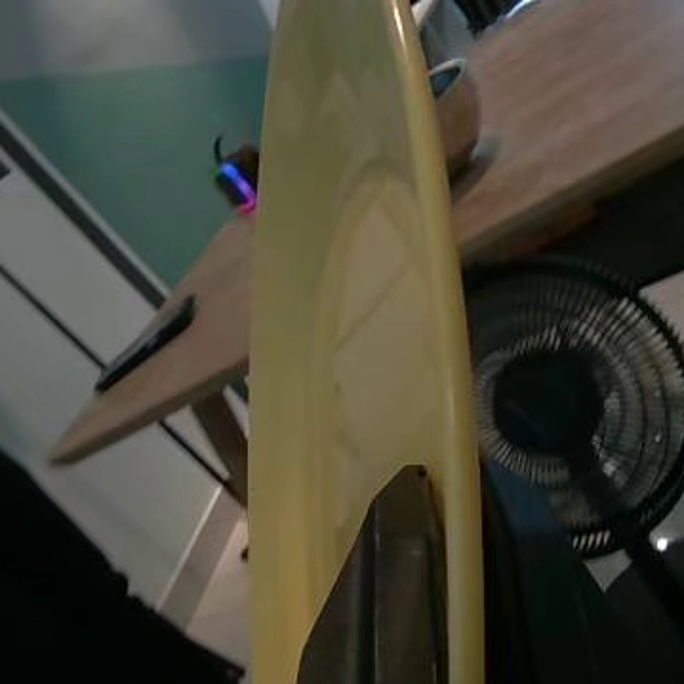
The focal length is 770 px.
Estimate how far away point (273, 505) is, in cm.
20.9
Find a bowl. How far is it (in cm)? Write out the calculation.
Pixel: (463, 134)
Endpoints: (448, 62), (468, 161)
Size in pixels = sqrt((468 - 448)^2 + (161 - 62)^2) = 101 px
Physical size ≈ 8.3 cm
Distance = focal length * physical size / size in pixels = 770 * 8.3 / 101 = 63.3 cm
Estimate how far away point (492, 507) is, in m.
0.09
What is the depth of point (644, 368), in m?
0.76
